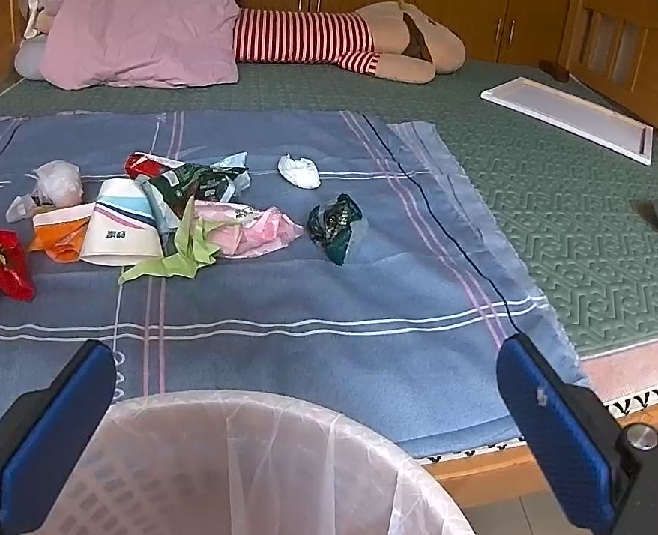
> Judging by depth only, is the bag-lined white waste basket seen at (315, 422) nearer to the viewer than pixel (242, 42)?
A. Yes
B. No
A. Yes
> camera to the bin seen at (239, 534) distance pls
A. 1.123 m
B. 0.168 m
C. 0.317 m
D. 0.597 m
C. 0.317 m
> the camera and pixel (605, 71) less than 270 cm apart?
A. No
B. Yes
B. Yes
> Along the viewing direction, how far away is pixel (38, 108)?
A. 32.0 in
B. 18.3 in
A. 32.0 in
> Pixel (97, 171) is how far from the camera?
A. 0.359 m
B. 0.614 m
B. 0.614 m
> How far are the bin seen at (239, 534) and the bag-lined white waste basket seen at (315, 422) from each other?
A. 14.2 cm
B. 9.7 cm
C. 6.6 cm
A. 14.2 cm
